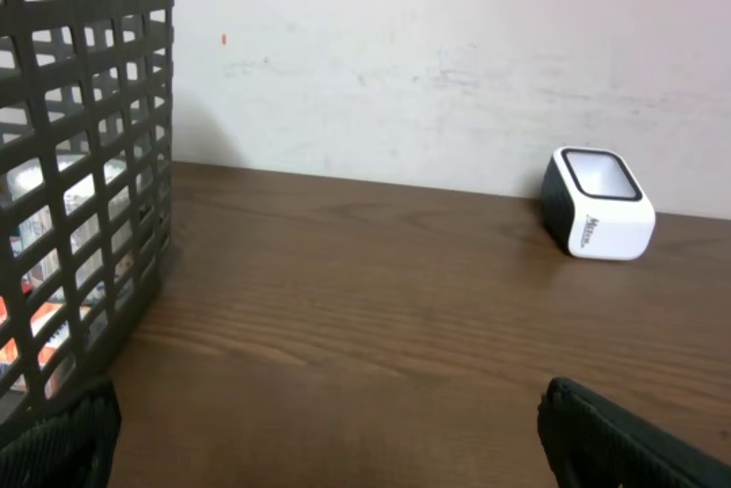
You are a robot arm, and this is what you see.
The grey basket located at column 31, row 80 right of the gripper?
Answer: No
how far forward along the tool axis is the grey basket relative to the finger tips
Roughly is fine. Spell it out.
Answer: Eleven centimetres
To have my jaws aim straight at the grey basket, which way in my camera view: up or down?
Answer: Up
